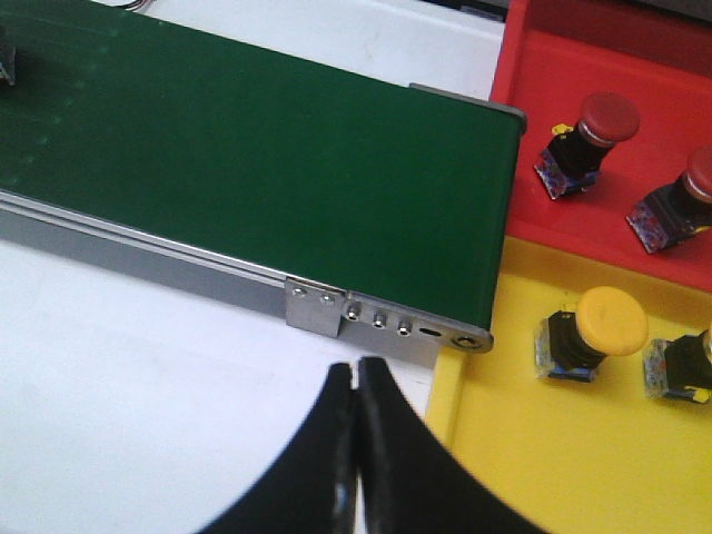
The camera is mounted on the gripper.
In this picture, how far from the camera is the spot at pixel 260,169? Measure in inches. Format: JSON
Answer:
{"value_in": 12.4}
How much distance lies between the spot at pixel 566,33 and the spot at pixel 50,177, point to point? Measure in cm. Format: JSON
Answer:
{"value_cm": 42.1}
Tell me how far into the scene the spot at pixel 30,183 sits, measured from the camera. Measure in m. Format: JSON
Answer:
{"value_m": 0.297}
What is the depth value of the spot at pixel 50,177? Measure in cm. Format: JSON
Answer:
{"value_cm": 30.0}
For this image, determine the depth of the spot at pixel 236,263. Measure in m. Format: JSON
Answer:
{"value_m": 0.289}
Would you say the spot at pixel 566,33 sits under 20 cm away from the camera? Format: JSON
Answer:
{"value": false}
